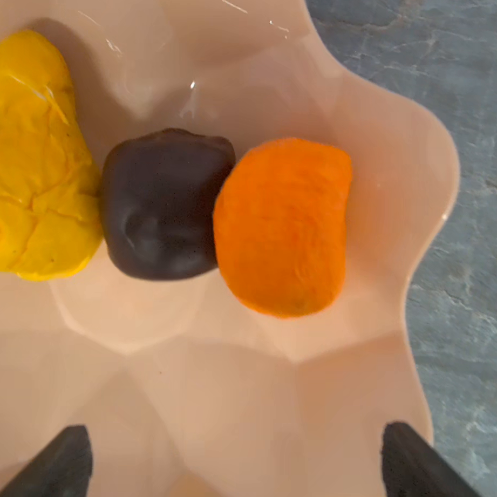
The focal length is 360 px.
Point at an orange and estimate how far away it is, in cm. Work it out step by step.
Location: (285, 228)
Edges: (213, 222), (347, 232)
Span in pixels = √((347 − 213)² + (232 − 222)²) = 134 px
Actual span ≈ 4.2 cm
Depth = focal length × actual span / span in pixels = 360 × 4.2 / 134 = 11.3 cm
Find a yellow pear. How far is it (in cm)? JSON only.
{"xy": [7, 168], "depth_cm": 12.0}
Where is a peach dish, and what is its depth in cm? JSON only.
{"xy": [209, 400], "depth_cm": 17.1}
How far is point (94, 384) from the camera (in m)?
0.177
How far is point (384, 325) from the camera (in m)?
0.135
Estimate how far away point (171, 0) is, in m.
0.129
